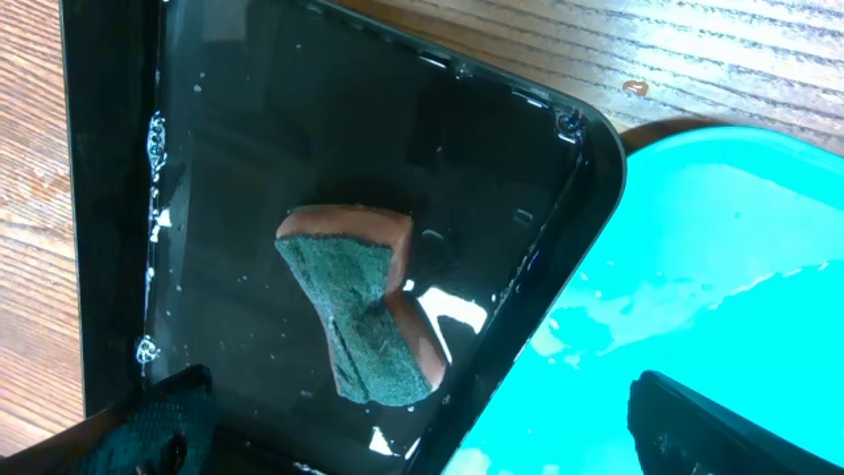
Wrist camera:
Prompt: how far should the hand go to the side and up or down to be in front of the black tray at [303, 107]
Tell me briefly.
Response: I'd say 48 mm left and 44 mm up.

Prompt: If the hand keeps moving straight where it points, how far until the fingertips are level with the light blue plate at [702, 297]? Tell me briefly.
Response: Something like 74 mm.

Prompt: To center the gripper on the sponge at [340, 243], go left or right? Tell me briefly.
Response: Left, I think.

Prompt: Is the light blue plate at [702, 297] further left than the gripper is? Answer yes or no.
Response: No.

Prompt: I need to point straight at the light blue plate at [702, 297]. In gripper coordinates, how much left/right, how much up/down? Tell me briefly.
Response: Move the gripper 113 mm right and 25 mm down.

